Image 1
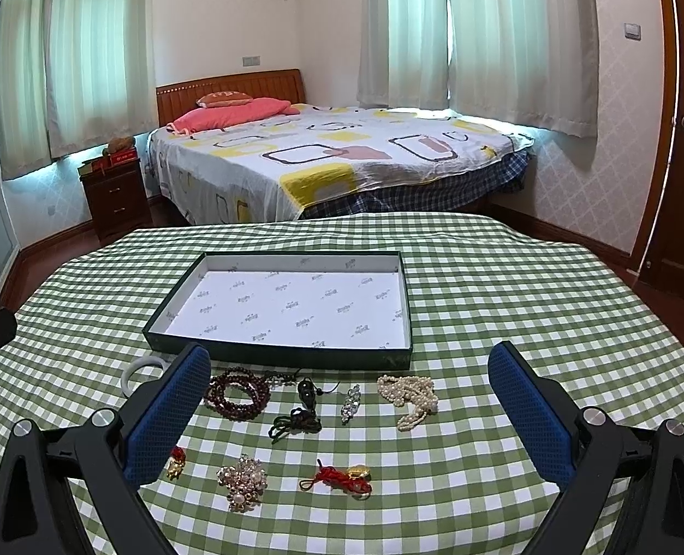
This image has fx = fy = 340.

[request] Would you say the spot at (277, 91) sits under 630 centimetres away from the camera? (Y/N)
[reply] Y
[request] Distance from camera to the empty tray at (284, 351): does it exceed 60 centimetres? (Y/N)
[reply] N
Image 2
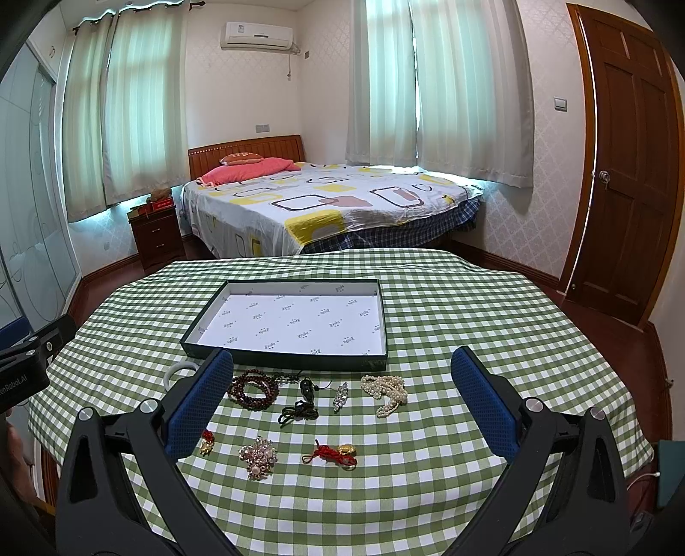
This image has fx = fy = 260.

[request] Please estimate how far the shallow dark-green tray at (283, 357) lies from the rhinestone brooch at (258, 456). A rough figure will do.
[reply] 15 centimetres
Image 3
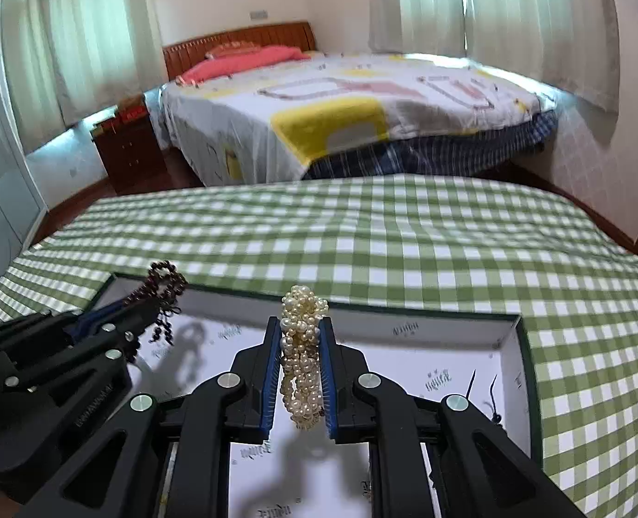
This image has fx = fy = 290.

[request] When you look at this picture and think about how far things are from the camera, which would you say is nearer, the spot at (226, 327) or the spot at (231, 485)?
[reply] The spot at (231, 485)
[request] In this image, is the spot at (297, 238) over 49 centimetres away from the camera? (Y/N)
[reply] N
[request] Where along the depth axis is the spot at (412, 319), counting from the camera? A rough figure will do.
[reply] 17 centimetres
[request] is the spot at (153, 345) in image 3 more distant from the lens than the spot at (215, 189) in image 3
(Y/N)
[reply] N
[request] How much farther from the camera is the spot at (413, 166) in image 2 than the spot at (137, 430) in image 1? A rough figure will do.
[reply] 182 centimetres
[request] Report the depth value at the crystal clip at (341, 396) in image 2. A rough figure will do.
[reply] 32 centimetres
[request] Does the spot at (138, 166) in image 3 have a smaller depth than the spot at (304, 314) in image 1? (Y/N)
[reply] N
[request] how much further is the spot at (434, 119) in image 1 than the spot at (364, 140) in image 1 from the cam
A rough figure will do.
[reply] 55 centimetres
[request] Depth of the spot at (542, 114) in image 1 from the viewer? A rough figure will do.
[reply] 134 centimetres
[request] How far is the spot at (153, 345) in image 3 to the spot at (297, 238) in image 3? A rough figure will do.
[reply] 16 centimetres
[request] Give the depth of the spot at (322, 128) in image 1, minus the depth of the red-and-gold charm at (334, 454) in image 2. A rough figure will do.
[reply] 122 centimetres
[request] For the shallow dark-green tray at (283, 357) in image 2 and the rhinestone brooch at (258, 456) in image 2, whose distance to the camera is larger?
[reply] The shallow dark-green tray
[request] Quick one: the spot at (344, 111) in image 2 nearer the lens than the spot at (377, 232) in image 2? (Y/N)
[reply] N
